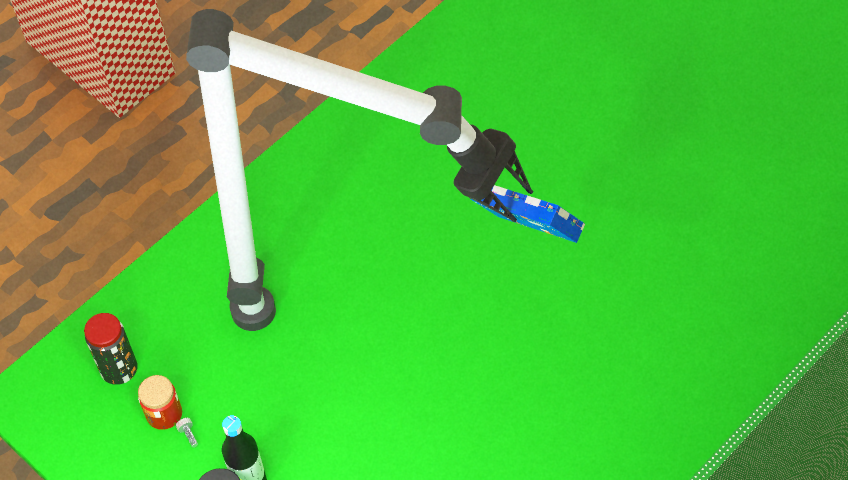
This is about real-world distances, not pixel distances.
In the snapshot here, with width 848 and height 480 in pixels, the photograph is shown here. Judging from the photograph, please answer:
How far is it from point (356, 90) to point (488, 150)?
0.258m

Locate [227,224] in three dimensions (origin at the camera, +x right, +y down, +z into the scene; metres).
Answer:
(-0.333, -0.026, 2.858)

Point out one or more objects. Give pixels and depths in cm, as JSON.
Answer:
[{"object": "bolt", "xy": [185, 428], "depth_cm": 300.4}]

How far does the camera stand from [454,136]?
2601mm

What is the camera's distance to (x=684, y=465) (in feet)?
9.659

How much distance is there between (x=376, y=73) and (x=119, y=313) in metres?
0.729

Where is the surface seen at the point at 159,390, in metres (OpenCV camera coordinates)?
(-0.464, 0.264, 2.961)

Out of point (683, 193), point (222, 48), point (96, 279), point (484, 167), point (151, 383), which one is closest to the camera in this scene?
point (222, 48)

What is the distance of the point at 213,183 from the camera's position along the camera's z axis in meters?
4.207

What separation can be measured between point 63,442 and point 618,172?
1167 mm

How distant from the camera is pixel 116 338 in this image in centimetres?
296.2

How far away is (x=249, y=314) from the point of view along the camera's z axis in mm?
3107

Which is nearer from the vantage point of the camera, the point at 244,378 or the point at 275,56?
the point at 275,56

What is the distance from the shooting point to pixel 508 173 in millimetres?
3294

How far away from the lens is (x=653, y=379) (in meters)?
3.037

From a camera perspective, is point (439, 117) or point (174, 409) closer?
point (439, 117)

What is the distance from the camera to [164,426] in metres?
3.011

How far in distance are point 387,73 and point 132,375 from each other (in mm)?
828
